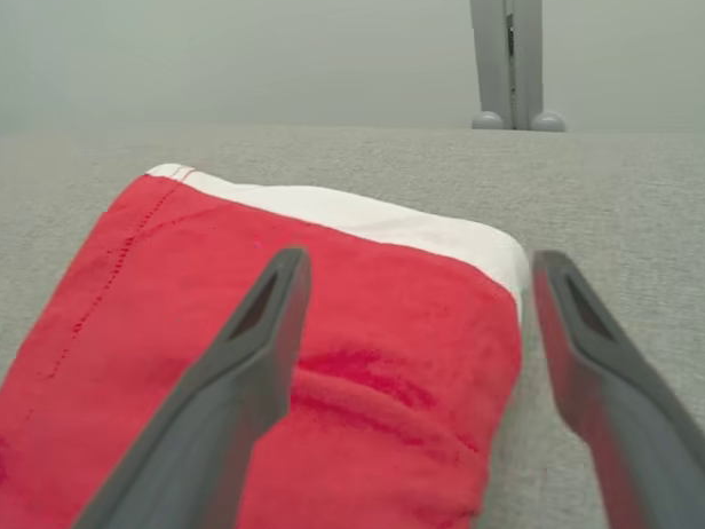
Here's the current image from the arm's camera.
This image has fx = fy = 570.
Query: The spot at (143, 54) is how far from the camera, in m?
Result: 0.822m
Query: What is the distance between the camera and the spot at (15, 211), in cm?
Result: 40.7cm
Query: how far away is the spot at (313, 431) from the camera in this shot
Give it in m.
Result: 0.162m
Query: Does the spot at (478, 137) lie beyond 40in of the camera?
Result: no
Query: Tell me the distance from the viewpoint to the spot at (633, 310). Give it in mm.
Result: 216mm
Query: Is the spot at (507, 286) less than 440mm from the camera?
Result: yes
